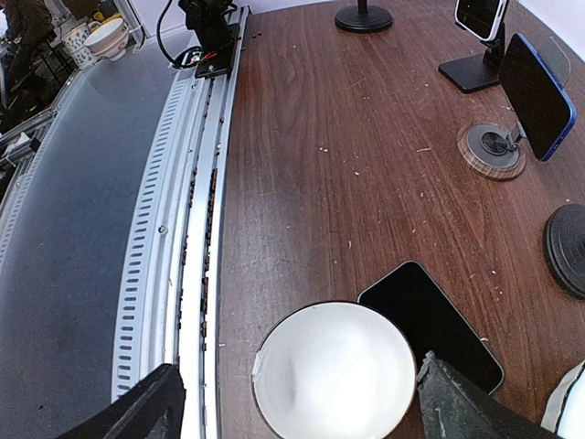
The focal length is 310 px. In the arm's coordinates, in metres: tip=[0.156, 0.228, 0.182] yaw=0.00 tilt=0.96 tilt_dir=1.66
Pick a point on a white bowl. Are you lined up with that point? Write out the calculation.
White bowl: at (334, 374)
Going straight down, the gripper lands at: (324, 384)
Error right in the image ≈ 0.006 m
Error up in the image ≈ 0.007 m
Image right, in the arm's axes = (cos(yaw), sin(yaw)) = (cos(0.00), sin(0.00)) = (1.000, 0.000)
Image up, in the arm's axes = (-sin(yaw), cos(yaw)) = (0.000, 1.000)
Move = error right × image right + error up × image up = 0.006 × (1.000, 0.000) + 0.007 × (0.000, 1.000) = (0.006, 0.007) m
Target = tip + move = (0.156, 0.228) + (0.006, 0.007) = (0.162, 0.235) m
Length of the move = √(0.006² + 0.007²) = 0.009 m
Lined up (within 0.02 m)? 0.009 < 0.02, so yes
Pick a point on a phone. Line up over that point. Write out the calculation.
Phone: at (407, 296)
Going straight down, the gripper lands at: (324, 384)
Error right in the image ≈ 0.074 m
Error up in the image ≈ 0.072 m
Image right, in the arm's axes = (cos(yaw), sin(yaw)) = (cos(0.00), sin(0.00)) = (1.000, 0.000)
Image up, in the arm's axes = (-sin(yaw), cos(yaw)) = (0.000, 1.000)
Move = error right × image right + error up × image up = 0.074 × (1.000, 0.000) + 0.072 × (0.000, 1.000) = (0.074, 0.072) m
Target = tip + move = (0.156, 0.228) + (0.074, 0.072) = (0.230, 0.300) m
Length of the move = √(0.074² + 0.072²) = 0.103 m
Lined up before the move (within 0.02 m)? 0.103 ≥ 0.02, so no
